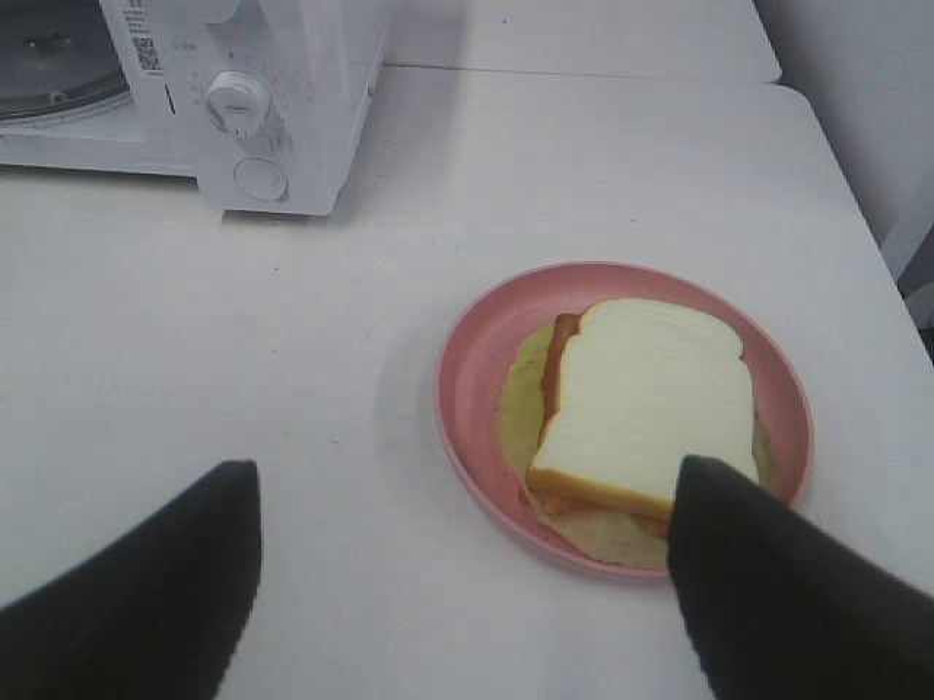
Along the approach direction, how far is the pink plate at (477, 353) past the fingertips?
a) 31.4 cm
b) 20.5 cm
a
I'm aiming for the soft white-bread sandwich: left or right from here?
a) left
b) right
b
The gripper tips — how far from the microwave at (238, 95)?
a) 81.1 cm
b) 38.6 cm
b
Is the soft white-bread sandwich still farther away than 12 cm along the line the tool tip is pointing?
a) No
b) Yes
b
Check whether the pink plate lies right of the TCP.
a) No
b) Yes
b
